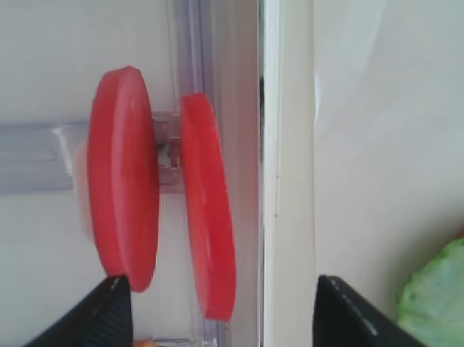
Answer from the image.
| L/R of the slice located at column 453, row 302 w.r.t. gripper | Right |
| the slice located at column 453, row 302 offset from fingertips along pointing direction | 7.7 cm |
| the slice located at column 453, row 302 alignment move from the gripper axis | Right: 11.2 cm, down: 5.8 cm |
